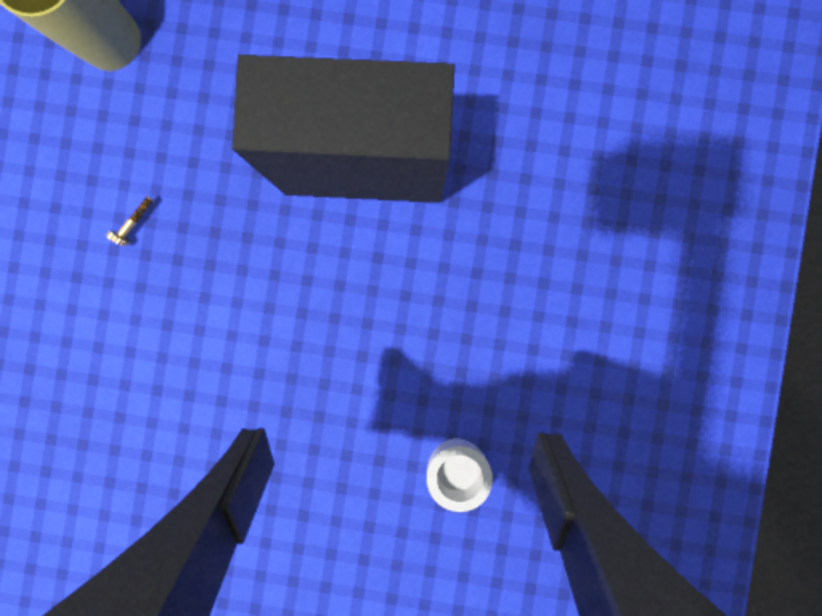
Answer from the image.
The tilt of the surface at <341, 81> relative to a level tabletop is 0 deg.
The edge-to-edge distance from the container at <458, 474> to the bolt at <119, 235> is 18.3 cm.
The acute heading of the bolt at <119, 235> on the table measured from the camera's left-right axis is 52 deg.
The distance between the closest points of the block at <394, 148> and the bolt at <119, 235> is 6.5 cm.
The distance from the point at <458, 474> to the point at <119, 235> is 20.4 cm.
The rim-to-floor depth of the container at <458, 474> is 1.0 cm.
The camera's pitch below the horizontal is 89 deg.
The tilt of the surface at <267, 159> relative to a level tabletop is 90 deg.
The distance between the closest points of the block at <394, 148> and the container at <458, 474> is 11.7 cm.
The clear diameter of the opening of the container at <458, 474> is 2.2 cm.
